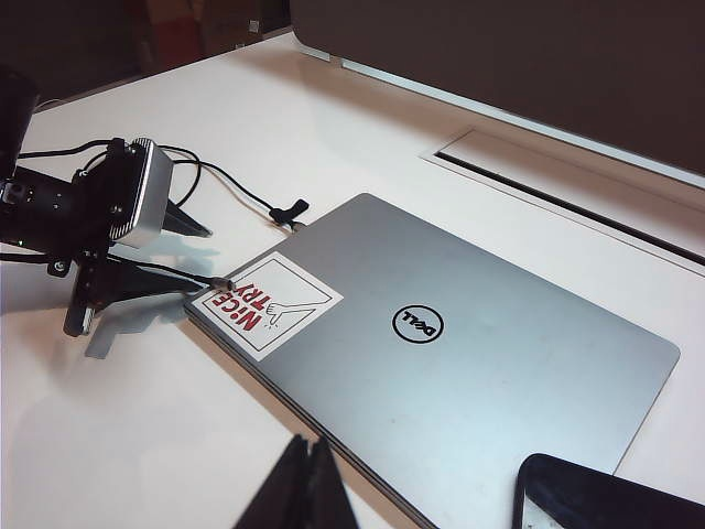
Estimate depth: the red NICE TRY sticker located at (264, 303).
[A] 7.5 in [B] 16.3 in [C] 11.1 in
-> [B]
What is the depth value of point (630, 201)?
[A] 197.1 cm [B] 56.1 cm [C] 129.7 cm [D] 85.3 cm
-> [B]
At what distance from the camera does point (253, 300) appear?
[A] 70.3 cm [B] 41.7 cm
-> [B]
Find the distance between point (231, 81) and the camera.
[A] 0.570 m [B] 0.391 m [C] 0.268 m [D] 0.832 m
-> [D]
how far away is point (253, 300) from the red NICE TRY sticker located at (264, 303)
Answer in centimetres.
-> 1.0 cm
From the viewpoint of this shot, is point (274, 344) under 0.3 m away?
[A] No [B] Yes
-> [A]
